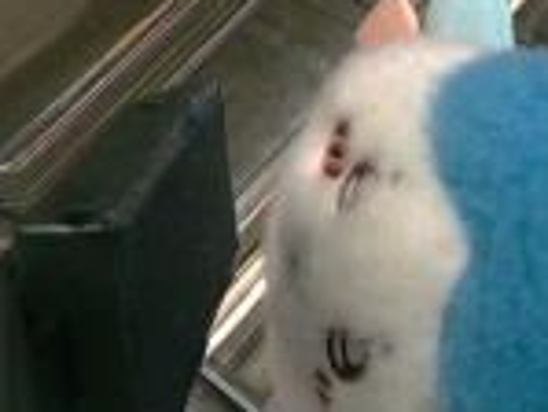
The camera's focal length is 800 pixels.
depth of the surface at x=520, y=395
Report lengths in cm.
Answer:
8.7 centimeters
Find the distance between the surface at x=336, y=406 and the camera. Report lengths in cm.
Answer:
10.1 centimeters
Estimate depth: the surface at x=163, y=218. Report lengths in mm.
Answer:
82 millimeters
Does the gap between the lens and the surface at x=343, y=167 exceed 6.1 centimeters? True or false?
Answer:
true
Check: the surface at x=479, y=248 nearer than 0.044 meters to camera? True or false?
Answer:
false
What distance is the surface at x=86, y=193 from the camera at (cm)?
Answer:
7.7 centimeters
